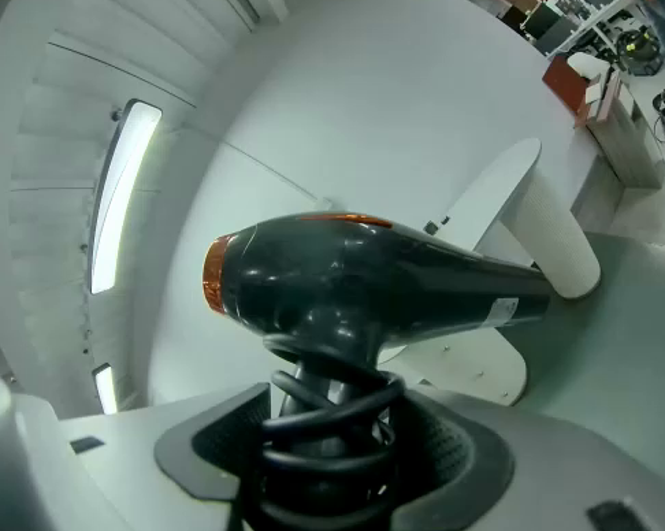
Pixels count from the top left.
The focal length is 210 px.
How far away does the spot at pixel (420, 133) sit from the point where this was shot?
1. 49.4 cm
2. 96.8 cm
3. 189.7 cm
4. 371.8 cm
2
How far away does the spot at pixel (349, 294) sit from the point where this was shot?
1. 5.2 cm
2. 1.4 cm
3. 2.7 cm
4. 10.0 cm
4
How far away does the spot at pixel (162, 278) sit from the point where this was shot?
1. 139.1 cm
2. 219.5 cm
1
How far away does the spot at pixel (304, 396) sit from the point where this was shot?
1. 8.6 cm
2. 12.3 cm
1
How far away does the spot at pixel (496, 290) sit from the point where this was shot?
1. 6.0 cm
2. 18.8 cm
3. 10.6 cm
3
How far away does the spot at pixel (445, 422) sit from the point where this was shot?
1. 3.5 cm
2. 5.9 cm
2
